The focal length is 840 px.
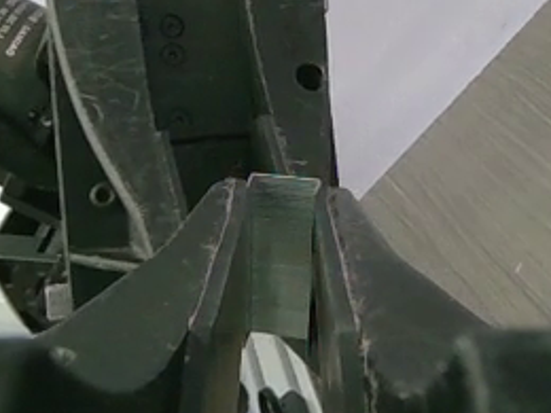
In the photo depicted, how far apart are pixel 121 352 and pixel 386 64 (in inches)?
27.27

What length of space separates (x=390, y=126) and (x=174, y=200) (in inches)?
24.08

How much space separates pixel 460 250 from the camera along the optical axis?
0.60 meters

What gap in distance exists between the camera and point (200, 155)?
22.0 centimetres

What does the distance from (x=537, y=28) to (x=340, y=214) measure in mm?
627

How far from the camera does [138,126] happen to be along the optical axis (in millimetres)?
189

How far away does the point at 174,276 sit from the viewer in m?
0.10

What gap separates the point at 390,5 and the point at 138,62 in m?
0.56

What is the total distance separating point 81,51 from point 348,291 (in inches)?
4.90

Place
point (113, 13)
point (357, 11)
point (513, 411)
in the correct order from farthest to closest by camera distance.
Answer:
point (357, 11), point (113, 13), point (513, 411)

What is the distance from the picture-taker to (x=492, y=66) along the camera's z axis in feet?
2.35

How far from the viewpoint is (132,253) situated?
8.35 inches

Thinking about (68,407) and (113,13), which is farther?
(113,13)

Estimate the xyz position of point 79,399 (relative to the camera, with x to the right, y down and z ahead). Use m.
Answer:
(-0.010, 0.010, 0.044)

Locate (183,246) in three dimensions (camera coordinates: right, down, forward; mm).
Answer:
(-12, 5, 113)

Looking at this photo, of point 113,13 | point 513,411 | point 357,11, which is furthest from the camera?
point 357,11

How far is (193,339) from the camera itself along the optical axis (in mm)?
83

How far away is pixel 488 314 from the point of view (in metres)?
0.54

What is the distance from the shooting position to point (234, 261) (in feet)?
0.38

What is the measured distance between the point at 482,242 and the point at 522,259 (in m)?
0.04

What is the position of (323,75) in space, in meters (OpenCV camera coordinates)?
(0.012, -0.033, 0.207)

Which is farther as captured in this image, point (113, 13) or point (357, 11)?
point (357, 11)
